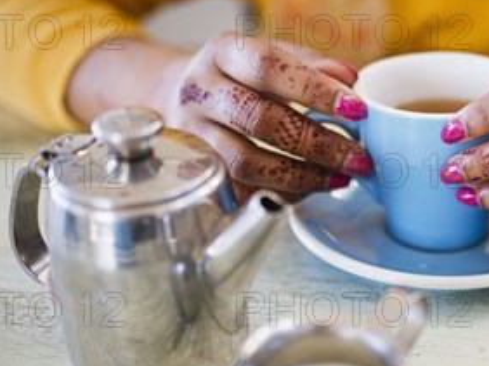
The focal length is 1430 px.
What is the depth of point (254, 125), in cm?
72.0
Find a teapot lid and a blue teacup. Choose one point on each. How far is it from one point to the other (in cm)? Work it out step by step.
Teapot lid: at (130, 162), depth ≈ 59.8 cm
Blue teacup: at (422, 143), depth ≈ 69.1 cm
Difference in the image plane ≈ 12.3 cm
Depth difference = 69.1 - 59.8 = 9.3 cm
Straight-line distance = √(difference in the image plane² + depth difference²) = √(12.3² + 9.3²) = 15.4 cm
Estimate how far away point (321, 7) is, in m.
0.938
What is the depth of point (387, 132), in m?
0.698
